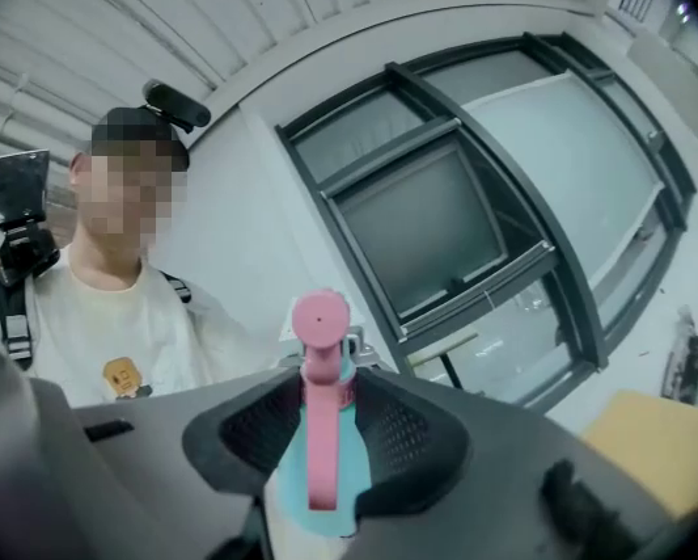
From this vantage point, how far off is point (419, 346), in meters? About 0.813 meters.
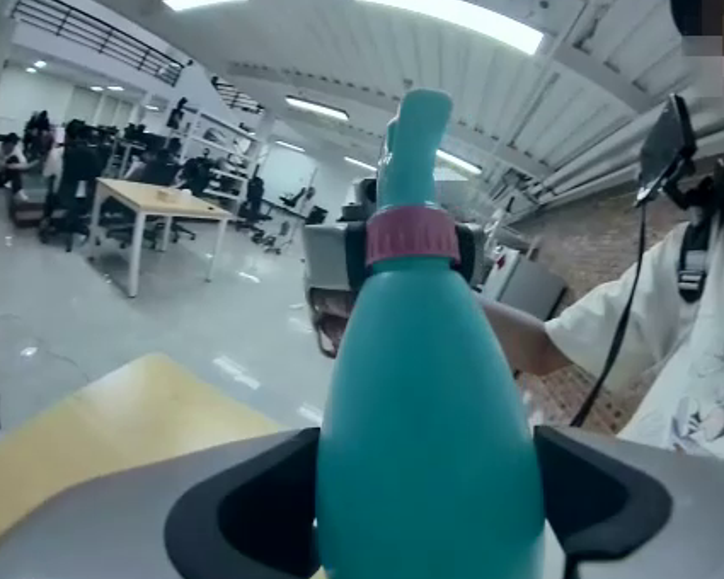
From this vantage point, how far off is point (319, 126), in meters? About 4.871 meters.
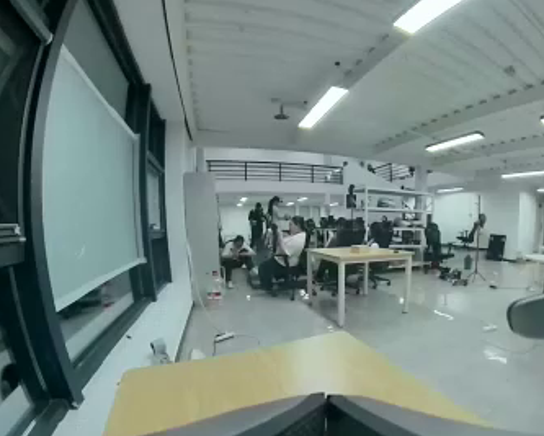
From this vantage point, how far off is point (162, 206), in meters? About 3.299 meters.
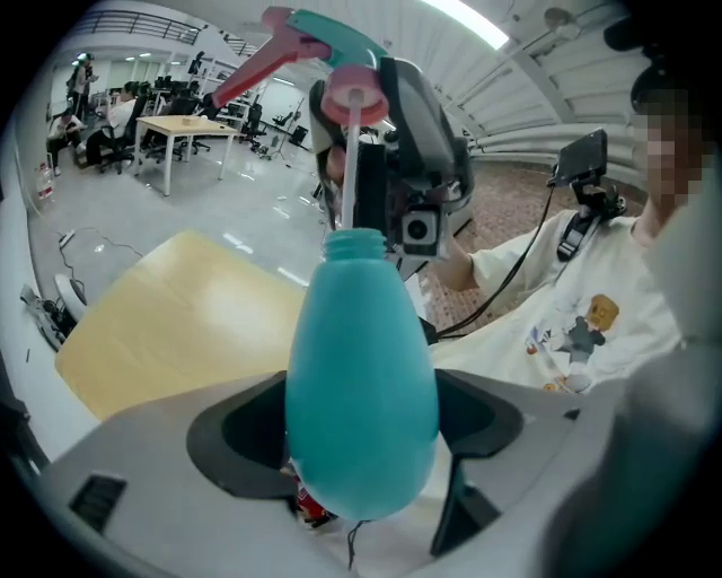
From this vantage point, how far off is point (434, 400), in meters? About 0.061 meters.
